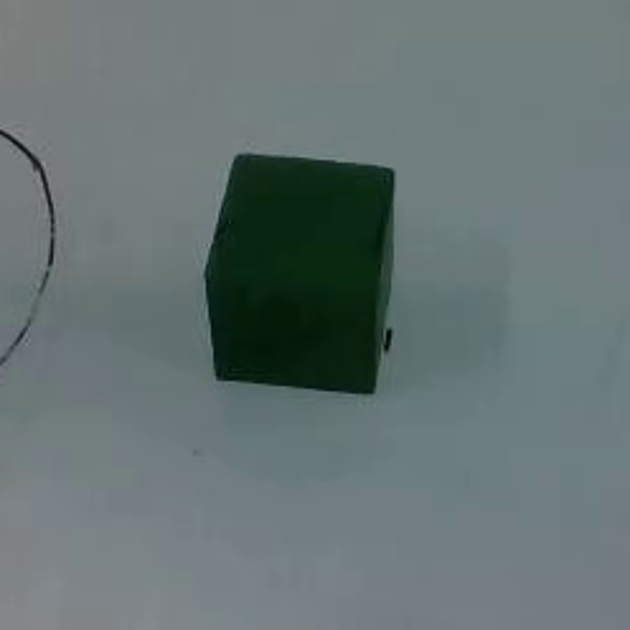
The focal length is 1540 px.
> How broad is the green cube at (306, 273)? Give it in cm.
5.1 centimetres.
